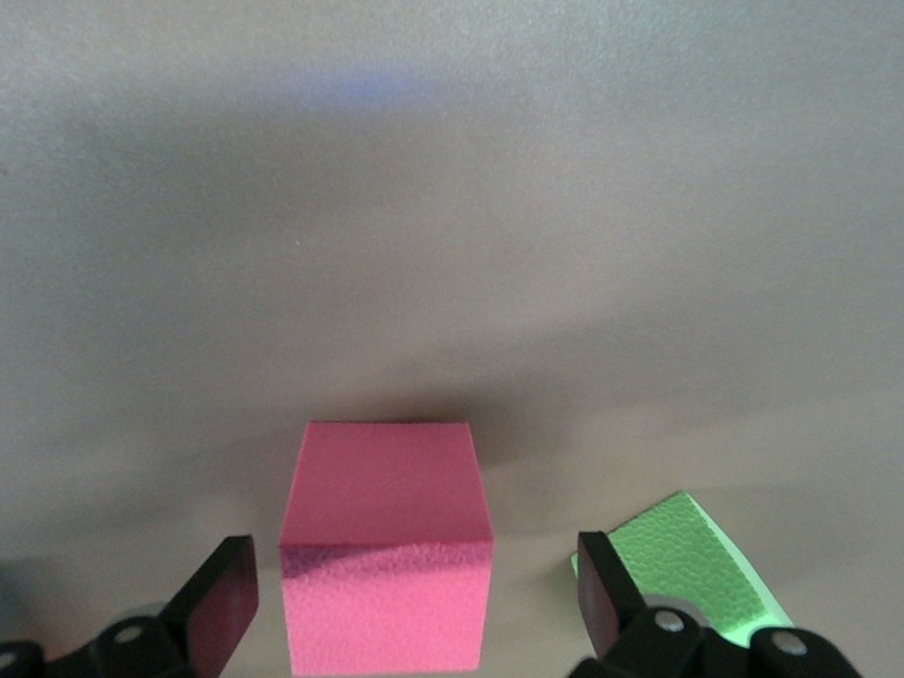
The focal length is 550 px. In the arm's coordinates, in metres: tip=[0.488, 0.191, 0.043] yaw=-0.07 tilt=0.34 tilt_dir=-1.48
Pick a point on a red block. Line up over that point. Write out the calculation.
Red block: pixel (384, 558)
Where the gripper would land: (419, 540)
Offset right in the picture ≈ -0.009 m
Offset up in the picture ≈ 0.004 m
Picture right, in the arm's axes = (cos(yaw), sin(yaw)) = (cos(-0.07), sin(-0.07)) = (0.998, -0.070)
Picture up, in the arm's axes = (-sin(yaw), cos(yaw)) = (0.070, 0.998)
Move = offset right × picture right + offset up × picture up = -0.009 × (0.998, -0.070) + 0.004 × (0.070, 0.998) = (-0.009, 0.005) m
Target = tip + move = (0.488, 0.191) + (-0.009, 0.005) = (0.479, 0.196) m
Length of the move = √((-0.009)² + 0.005²) = 0.010 m
Lined up before moving (within 0.02 m)? 0.010 < 0.02, so yes
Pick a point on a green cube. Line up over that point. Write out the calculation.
Green cube: pixel (692, 558)
Where the gripper would land: (419, 540)
Offset right in the picture ≈ 0.102 m
Offset up in the picture ≈ -0.039 m
Picture right, in the arm's axes = (cos(yaw), sin(yaw)) = (cos(-0.07), sin(-0.07)) = (0.998, -0.070)
Picture up, in the arm's axes = (-sin(yaw), cos(yaw)) = (0.070, 0.998)
Move = offset right × picture right + offset up × picture up = 0.102 × (0.998, -0.070) + (-0.039) × (0.070, 0.998) = (0.099, -0.046) m
Target = tip + move = (0.488, 0.191) + (0.099, -0.046) = (0.587, 0.145) m
Length of the move = √(0.099² + (-0.046)²) = 0.109 m
Lined up before moving (within 0.02 m)? 0.109 ≥ 0.02, so no
